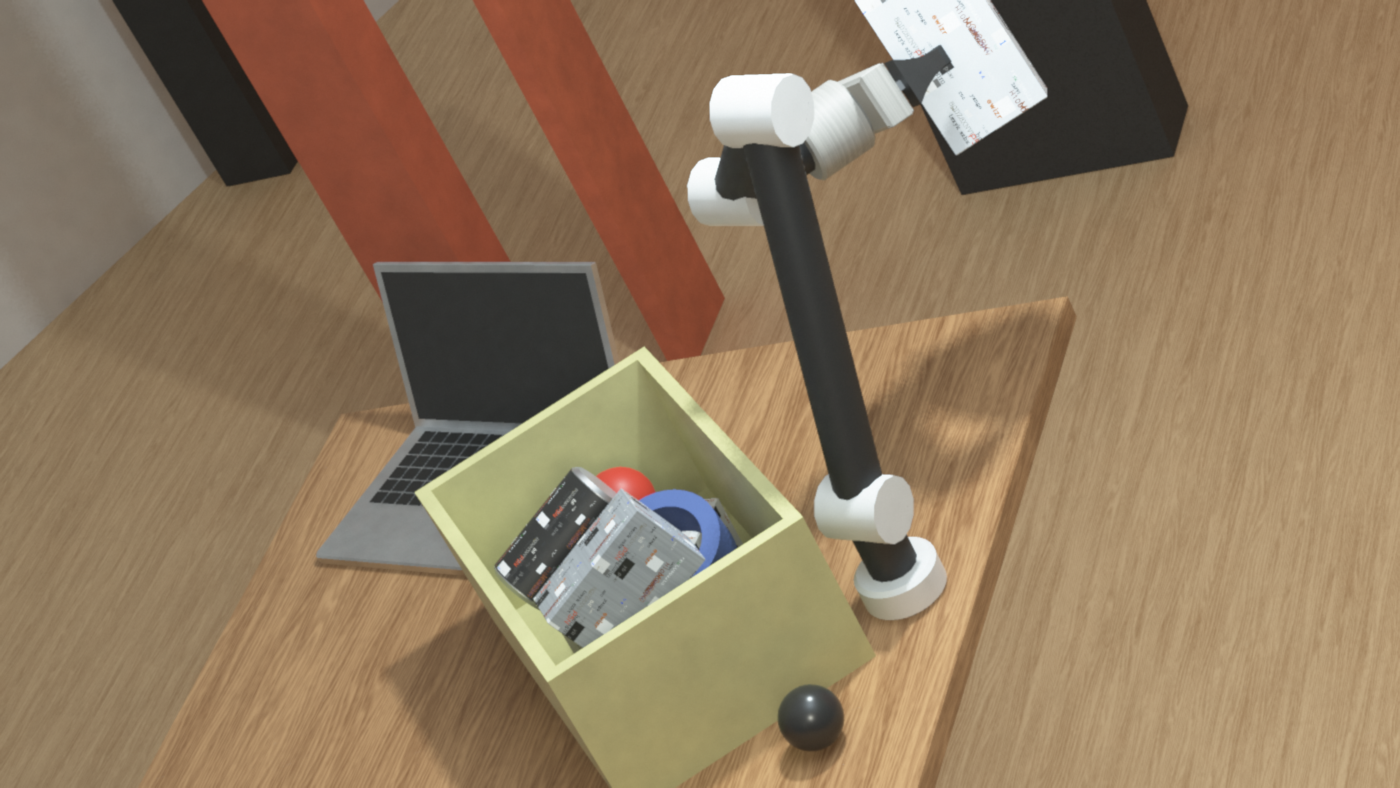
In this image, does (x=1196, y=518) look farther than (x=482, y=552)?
Yes

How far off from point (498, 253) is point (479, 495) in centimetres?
170.4

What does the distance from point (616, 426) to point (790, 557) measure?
1.210ft

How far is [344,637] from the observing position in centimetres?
315.3

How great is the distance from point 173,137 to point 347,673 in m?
3.21

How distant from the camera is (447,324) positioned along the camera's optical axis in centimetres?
329.6

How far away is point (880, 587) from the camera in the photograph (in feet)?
9.18

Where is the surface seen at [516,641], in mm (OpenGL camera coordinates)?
(-163, -220, -2791)

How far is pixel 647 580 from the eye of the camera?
2.73 meters

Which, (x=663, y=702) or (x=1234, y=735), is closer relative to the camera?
(x=663, y=702)

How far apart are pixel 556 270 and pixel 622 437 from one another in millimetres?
231

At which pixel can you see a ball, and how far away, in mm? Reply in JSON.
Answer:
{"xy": [810, 717], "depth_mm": 2679}

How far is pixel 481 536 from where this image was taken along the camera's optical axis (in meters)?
3.01

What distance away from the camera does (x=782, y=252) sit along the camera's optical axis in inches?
105.18

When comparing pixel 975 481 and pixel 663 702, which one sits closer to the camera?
pixel 663 702

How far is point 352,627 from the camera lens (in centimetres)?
316.1

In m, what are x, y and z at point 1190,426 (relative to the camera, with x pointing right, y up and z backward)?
(0.672, -0.045, -4.301)

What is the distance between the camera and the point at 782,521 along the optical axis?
2.70 meters
